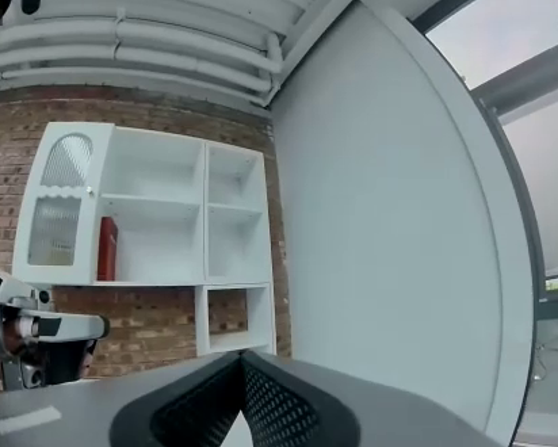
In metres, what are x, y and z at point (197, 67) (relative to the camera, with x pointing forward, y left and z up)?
(1.011, 0.437, 0.933)

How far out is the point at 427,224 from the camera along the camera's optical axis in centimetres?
64.6

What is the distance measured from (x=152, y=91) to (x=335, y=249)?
1.50 meters

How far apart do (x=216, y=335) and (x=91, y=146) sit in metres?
0.98

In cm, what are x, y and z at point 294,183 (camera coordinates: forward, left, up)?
(128.9, -9.8, 24.9)

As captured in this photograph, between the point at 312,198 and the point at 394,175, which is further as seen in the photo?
the point at 312,198

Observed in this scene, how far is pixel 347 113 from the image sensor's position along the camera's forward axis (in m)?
0.98

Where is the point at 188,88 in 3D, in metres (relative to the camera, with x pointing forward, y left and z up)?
(1.229, 0.582, 0.954)

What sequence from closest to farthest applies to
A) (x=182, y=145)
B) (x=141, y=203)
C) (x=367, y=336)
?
(x=141, y=203) → (x=367, y=336) → (x=182, y=145)

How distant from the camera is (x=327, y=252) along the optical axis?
1.02 metres

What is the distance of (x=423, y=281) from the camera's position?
628 millimetres

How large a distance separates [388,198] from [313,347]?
2.717 ft

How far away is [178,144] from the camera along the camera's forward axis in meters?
0.84

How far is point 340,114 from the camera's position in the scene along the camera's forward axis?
101.6cm

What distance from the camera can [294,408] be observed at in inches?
2.29

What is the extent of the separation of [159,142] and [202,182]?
286 millimetres

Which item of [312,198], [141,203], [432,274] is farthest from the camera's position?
[312,198]

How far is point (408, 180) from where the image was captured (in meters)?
0.72

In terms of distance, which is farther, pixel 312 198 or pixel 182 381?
pixel 312 198

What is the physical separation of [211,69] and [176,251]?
107.4 cm

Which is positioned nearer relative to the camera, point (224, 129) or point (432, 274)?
point (432, 274)

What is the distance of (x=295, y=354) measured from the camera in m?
1.09

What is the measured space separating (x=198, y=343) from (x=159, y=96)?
1.50 metres
